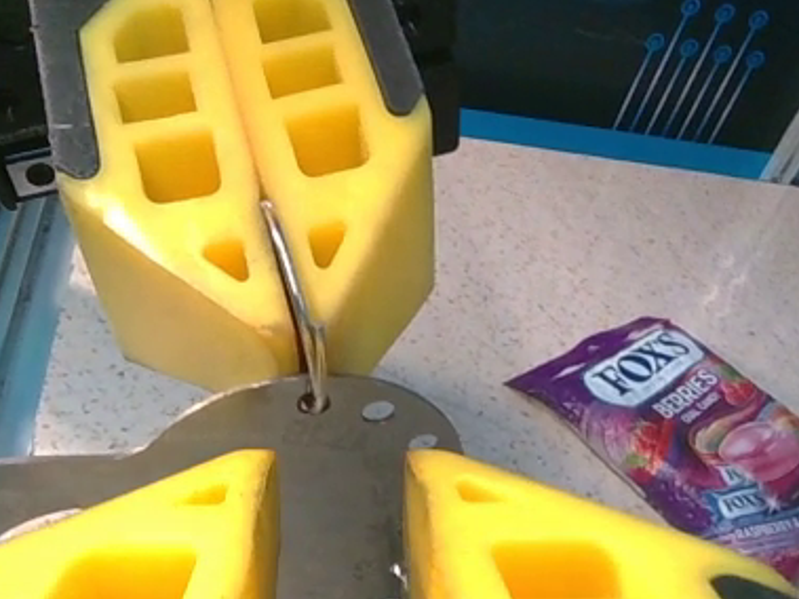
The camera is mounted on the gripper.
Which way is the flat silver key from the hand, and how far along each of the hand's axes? right 0.002 m, then down 0.007 m, then forward 0.003 m
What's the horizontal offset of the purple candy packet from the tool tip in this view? right 0.197 m
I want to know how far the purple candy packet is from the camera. 0.444 m
